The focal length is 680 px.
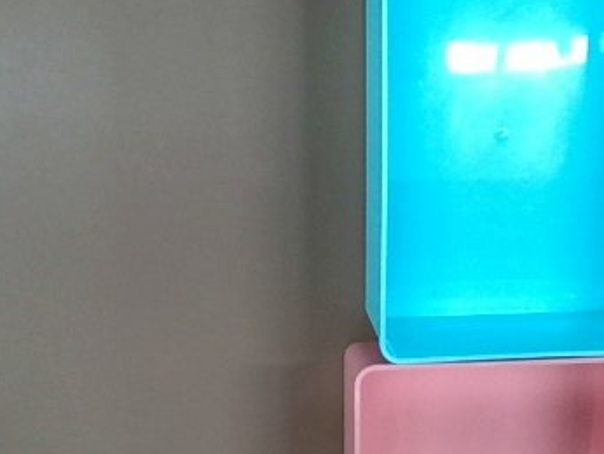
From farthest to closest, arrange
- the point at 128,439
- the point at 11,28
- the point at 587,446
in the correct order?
1. the point at 587,446
2. the point at 128,439
3. the point at 11,28

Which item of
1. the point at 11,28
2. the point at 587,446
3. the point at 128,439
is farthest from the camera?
the point at 587,446

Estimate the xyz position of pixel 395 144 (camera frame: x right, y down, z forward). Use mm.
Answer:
(74, -66, 568)

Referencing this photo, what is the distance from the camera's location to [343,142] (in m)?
0.561

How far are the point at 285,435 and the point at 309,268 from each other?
0.487ft

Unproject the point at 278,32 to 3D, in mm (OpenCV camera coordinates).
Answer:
(-20, -152, 548)

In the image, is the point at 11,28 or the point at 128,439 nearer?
the point at 11,28

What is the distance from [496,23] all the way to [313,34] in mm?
146

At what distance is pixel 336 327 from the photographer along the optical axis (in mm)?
572

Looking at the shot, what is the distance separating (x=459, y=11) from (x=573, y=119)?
12.8 cm

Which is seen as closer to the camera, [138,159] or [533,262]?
[138,159]

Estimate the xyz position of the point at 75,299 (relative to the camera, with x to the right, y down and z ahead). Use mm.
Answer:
(-189, 60, 547)

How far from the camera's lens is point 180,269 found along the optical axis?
1.821ft

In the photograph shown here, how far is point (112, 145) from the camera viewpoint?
1.776 feet

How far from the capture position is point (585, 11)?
573mm

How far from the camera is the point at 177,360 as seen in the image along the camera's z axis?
56.1 centimetres

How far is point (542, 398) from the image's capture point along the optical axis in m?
0.595

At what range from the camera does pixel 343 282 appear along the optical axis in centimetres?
57.0

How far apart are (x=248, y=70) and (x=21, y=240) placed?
231mm

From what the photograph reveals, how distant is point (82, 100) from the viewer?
0.536 metres

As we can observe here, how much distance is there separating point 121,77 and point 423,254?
0.937ft

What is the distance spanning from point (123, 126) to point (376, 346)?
0.270 metres

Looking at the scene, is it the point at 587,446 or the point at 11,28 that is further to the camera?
the point at 587,446
